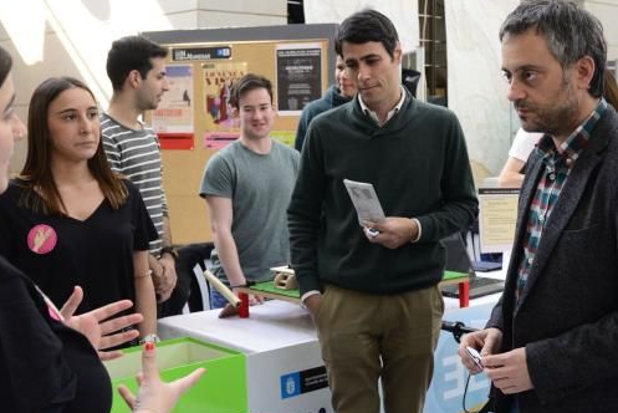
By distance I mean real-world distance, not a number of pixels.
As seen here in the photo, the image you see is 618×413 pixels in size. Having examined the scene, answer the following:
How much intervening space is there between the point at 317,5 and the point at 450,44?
1.47 m

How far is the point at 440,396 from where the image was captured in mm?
3232

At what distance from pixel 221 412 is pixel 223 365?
10cm

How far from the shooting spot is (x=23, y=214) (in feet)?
8.18

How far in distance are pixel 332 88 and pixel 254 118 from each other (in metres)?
0.45

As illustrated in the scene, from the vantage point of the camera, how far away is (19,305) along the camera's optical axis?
3.13 feet

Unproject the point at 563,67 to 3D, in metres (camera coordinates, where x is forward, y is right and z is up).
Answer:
(1.67, 0.48, 0.26)

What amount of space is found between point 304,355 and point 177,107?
278cm

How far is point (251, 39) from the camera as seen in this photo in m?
5.15

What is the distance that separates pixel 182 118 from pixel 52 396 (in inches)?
174

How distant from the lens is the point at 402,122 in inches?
104

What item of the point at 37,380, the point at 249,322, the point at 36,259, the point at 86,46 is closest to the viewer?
the point at 37,380

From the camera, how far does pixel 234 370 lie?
209 centimetres

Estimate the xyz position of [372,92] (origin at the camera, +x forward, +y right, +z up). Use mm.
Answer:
(2601, 184, 328)

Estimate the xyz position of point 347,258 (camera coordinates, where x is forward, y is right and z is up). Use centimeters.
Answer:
(263, 11, -15)

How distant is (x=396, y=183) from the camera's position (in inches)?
104

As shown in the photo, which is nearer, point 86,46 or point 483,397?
point 483,397

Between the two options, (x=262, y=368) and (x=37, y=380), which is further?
(x=262, y=368)

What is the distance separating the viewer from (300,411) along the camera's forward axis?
283 cm

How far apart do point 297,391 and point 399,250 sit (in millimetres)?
572

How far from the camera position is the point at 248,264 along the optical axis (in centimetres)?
379

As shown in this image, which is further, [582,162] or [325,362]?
[325,362]

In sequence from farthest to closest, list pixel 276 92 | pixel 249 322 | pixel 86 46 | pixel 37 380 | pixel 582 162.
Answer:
1. pixel 86 46
2. pixel 276 92
3. pixel 249 322
4. pixel 582 162
5. pixel 37 380
